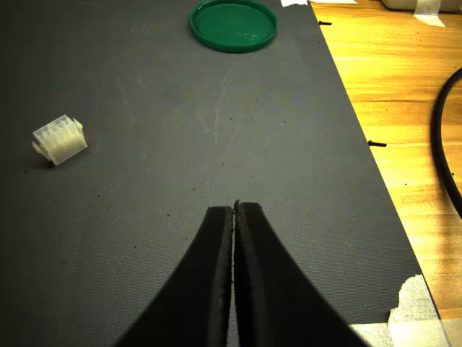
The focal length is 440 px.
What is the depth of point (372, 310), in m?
0.272
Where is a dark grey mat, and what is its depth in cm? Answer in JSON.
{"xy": [180, 144], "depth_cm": 33.7}
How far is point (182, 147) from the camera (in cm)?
33.6
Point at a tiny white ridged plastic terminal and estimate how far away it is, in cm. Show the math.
Pixel: (59, 139)
Endpoints: (39, 153), (82, 125)
Span in the image = √((82 − 39)² + (153 − 125)²) = 51 px
Physical span ≈ 3.6 cm
Distance from the camera = focal length × physical span ÷ span in the image = 440 × 3.6 ÷ 51 = 31.1 cm
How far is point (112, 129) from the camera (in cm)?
33.9
